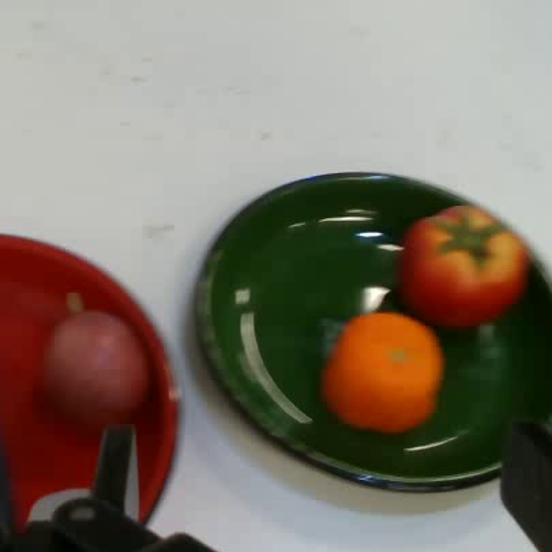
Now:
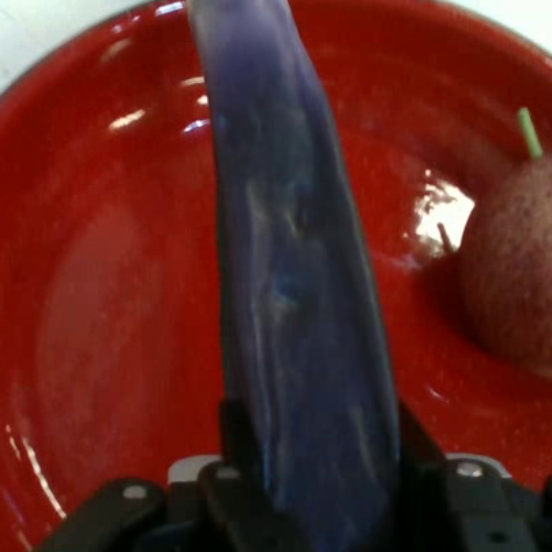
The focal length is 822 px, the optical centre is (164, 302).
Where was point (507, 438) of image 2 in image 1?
[81, 466]
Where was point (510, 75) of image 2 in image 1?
[71, 272]
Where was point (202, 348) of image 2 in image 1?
out of view
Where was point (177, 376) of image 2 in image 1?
out of view
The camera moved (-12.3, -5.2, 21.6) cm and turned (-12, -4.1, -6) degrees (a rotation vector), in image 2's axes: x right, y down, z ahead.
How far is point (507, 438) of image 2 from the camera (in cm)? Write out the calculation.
In image 1: (81, 466)
Lens distortion: small
Corrected for the turn = (81, 466) rotated by (12, 4.1, 6) degrees = (134, 285)
Shift in x = 134 - 507 = -373 px
Pixels from centre = 134 - 164 = -30 px
Depth = (focal length * move right - pixels from centre * move ahead) / shift = (822 * (-12.3) - (-30) * 21.6) / (-373) = (-10110.6 - (-648)) / (-373) = -9462.6 / (-373) = 25.4 cm
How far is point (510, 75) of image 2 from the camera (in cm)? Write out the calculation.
In image 1: (71, 272)
Lens distortion: small
Corrected for the turn = (71, 272) rotated by (12, 4.1, 6) degrees = (141, 90)
Shift in x = 141 - 510 = -369 px
Pixels from centre = 141 - 164 = -23 px
Depth = (focal length * move right - pixels from centre * move ahead) / shift = (822 * (-12.3) - (-23) * 21.6) / (-369) = (-10110.6 - (-496.8)) / (-369) = -9613.8 / (-369) = 26.1 cm
